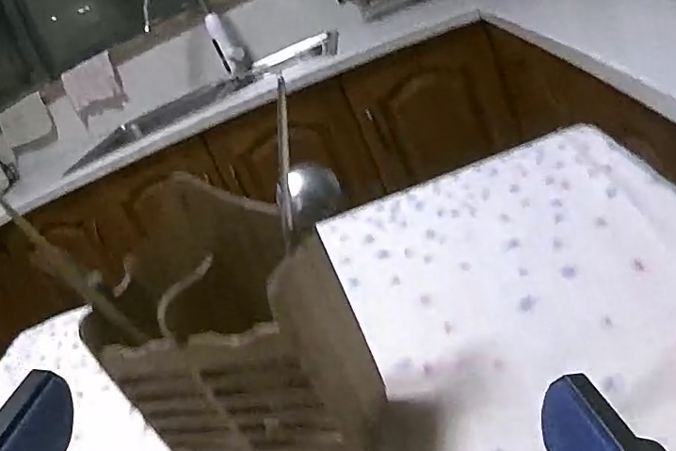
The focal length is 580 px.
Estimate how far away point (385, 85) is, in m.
1.292
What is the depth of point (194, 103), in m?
1.719
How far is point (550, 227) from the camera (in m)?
0.450
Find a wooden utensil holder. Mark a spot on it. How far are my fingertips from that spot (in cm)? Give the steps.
Where the fingertips would meet: at (308, 369), depth ≈ 12.9 cm
Wooden utensil holder: at (256, 372), depth ≈ 29.9 cm
Ahead = object depth - fingertip depth = 29.9 - 12.9 = 17.0 cm
Right of the fingertips ≈ -2.6 cm
Down from the fingertips ≈ 5.0 cm
Distance = √(ahead² + right² + down²) = √(17.0² + (-2.6)² + 5.0²) = 17.9 cm
